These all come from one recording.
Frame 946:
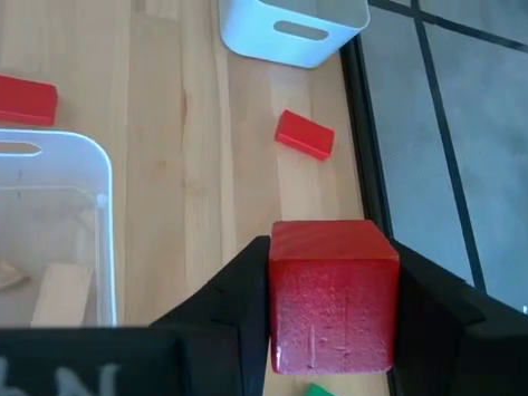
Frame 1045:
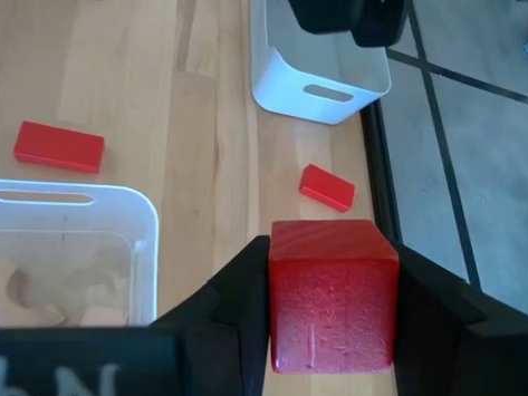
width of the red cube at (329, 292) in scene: 0.03 metres
